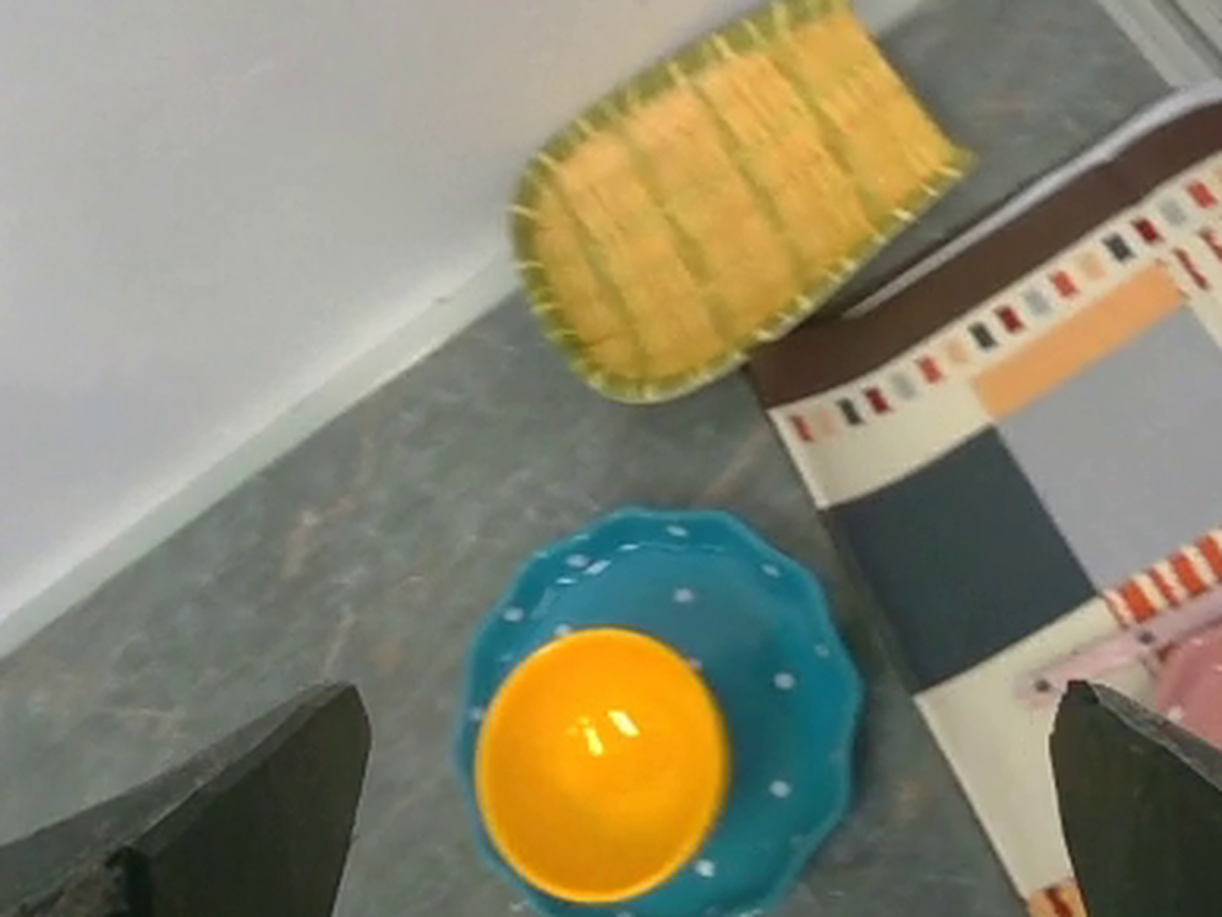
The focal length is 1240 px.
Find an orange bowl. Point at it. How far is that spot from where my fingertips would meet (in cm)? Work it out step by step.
Where the fingertips would meet: at (706, 710), depth: about 14.9 cm
Orange bowl: at (606, 732), depth: about 53.8 cm
Forward = object depth - fingertip depth = 53.8 - 14.9 = 38.9 cm
Right of the fingertips: about -4.9 cm
Down from the fingertips: about 6.4 cm
Distance = sqrt(forward^2 + right^2 + down^2) = sqrt(38.9^2 + (-4.9)^2 + 6.4^2) = 39.7 cm
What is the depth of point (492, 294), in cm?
67.0
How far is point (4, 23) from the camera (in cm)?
45.5
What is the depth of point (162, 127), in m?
0.522
